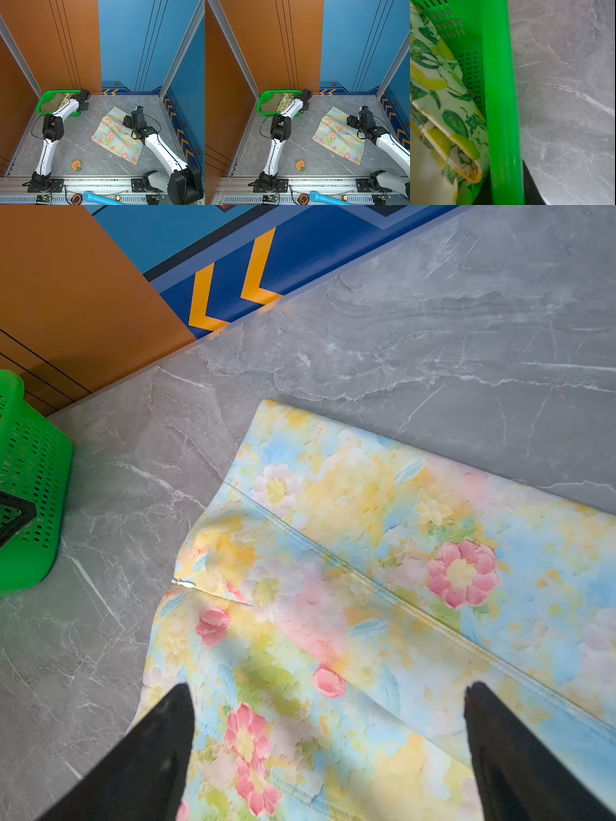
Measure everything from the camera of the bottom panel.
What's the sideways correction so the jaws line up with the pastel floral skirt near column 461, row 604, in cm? right by 9.6 cm
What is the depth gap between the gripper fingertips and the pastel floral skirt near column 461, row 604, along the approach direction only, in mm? approximately 125 mm
